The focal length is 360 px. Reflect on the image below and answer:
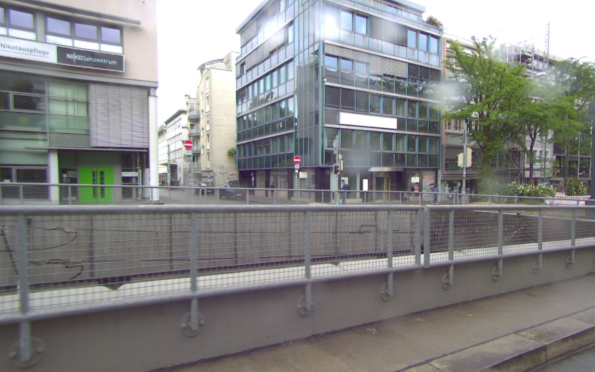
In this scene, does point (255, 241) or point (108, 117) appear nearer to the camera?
point (255, 241)

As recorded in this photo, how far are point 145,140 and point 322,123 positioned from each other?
1299 centimetres

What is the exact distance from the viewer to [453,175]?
37.5 meters

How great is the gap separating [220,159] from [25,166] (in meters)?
35.9

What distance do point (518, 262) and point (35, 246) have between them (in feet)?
33.2

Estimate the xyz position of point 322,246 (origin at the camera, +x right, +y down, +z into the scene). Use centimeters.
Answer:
(93, 213, 1305)

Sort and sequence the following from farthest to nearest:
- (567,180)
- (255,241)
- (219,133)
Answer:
(219,133), (567,180), (255,241)

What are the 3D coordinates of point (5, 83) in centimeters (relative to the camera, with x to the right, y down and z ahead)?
(-1464, -494, 1780)

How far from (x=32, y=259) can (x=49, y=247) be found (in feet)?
1.45

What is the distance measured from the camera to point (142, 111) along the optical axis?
825 inches

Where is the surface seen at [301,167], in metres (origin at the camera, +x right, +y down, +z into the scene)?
(0.26, -1.33, 26.88)

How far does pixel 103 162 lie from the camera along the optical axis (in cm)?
2134

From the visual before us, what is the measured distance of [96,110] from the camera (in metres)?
19.8

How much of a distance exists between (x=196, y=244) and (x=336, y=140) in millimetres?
19799

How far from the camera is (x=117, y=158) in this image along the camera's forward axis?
21.7 meters

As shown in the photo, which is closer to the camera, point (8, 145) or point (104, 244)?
point (104, 244)

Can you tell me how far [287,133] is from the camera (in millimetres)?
32660

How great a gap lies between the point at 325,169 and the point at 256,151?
38.2ft

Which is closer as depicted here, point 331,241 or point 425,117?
point 331,241

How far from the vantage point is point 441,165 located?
118 ft

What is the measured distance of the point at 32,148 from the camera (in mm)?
18446

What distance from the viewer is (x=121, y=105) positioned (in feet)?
67.1

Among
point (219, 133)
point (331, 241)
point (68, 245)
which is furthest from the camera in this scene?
point (219, 133)
